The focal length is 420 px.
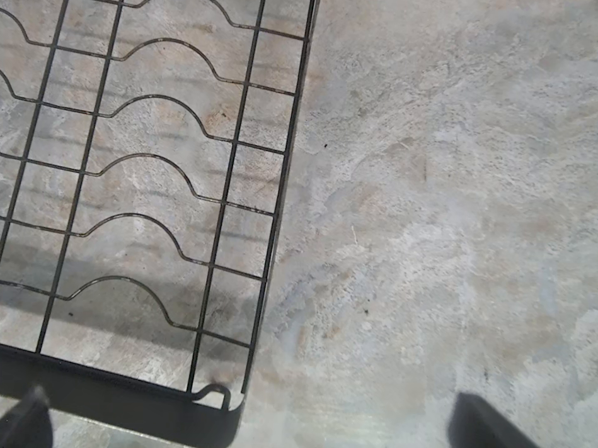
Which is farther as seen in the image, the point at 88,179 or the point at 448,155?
the point at 448,155

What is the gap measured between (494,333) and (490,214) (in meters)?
0.07

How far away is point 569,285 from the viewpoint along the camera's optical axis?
0.29 metres

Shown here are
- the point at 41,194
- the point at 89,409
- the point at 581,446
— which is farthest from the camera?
the point at 581,446

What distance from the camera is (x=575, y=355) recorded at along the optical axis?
286 millimetres

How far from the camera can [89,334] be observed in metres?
0.26

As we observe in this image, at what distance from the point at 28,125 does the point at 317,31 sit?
20.3 cm

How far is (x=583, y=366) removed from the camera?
286 millimetres

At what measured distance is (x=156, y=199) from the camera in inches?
10.37

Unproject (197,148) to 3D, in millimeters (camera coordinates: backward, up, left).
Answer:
(-267, 47, 68)

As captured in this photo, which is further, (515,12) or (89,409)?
(515,12)

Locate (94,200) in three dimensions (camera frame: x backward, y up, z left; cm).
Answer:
(-25.9, 1.4, 13.3)

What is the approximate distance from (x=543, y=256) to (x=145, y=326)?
0.25 metres

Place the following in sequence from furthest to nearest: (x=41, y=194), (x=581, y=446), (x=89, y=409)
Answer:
(x=581, y=446)
(x=41, y=194)
(x=89, y=409)

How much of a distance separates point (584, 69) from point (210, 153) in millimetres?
256

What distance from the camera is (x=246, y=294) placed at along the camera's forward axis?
0.27m

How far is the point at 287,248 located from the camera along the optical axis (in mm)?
274

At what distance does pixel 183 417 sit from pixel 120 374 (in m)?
0.07

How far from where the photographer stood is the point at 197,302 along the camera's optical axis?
0.27 m

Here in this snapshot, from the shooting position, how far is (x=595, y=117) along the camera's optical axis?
0.970 feet

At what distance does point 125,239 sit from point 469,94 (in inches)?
9.60

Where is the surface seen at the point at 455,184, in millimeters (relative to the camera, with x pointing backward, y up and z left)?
(-286, 25, -99)
